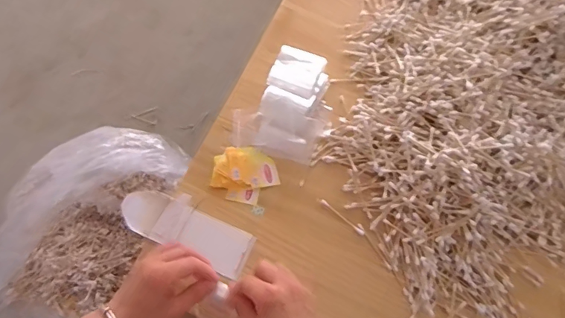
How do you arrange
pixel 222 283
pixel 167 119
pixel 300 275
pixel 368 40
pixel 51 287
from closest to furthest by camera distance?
pixel 222 283 < pixel 300 275 < pixel 368 40 < pixel 51 287 < pixel 167 119

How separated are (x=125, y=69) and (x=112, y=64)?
39mm

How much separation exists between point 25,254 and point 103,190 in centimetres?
19.5

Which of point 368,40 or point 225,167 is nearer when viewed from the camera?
point 225,167

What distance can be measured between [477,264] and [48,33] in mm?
1207

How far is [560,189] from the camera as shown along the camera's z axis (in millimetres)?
579

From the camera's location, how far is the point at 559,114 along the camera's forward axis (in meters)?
0.606

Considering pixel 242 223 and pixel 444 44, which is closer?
pixel 242 223

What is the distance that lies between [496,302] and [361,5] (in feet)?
1.525

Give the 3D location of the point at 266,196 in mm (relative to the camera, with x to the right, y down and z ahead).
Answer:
(-21, 49, 570)

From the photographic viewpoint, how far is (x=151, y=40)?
1.188m

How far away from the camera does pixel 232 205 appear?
56.2 cm

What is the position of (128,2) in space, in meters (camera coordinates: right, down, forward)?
(-0.457, -0.463, 1.257)

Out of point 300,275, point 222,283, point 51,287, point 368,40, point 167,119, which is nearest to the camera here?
point 222,283

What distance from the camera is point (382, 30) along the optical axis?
0.671 m

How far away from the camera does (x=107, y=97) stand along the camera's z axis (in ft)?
3.643

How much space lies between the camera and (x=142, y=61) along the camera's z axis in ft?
3.726

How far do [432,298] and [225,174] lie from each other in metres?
0.294

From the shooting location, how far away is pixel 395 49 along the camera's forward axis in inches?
25.78

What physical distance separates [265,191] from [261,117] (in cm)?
10.4

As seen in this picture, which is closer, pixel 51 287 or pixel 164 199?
pixel 164 199

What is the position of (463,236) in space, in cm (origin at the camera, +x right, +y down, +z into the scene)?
(21.7, 9.4, 54.1)

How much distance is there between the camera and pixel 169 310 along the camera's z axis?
41.8cm
